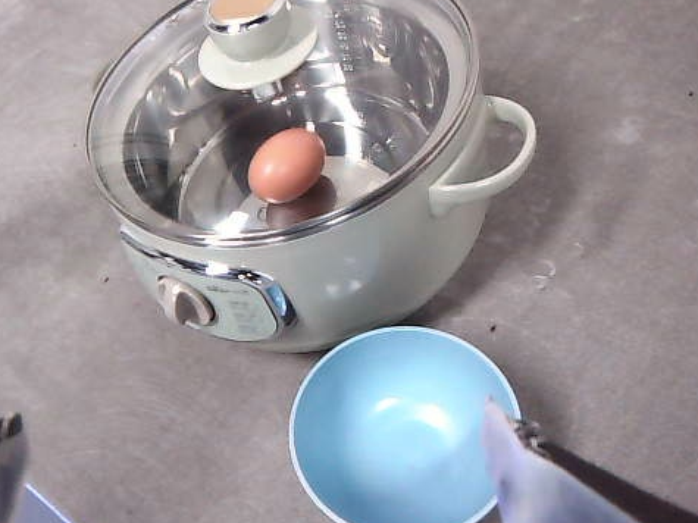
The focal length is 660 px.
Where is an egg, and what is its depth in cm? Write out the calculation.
Position in the image: (287, 165)
Opposite edges: (257, 195), (316, 135)
Apparent size = √((316 - 257)² + (195 - 135)²) = 84 px
True size ≈ 5.5 cm
Distance = focal length · true size / apparent size = 660 · 5.5 / 84 = 43.2 cm
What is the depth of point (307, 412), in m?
0.378
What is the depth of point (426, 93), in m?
0.418
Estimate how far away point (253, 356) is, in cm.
46.1
